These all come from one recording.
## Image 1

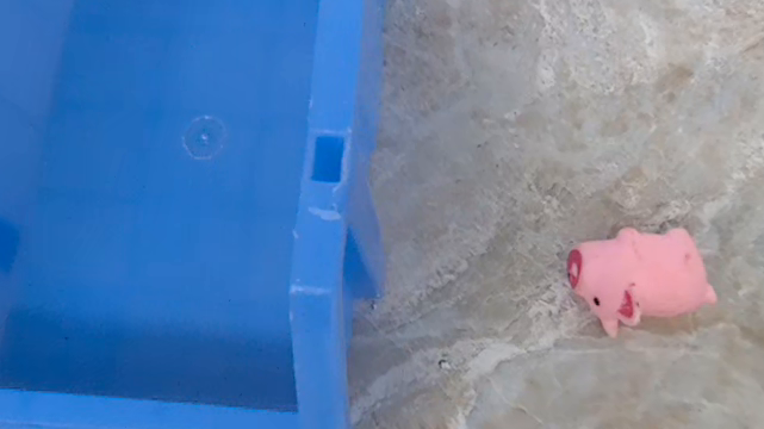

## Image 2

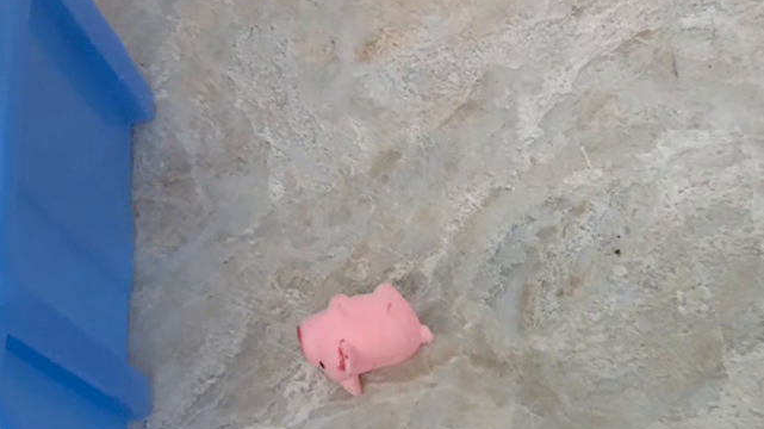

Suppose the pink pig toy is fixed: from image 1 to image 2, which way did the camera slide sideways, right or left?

right

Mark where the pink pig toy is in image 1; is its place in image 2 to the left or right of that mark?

left

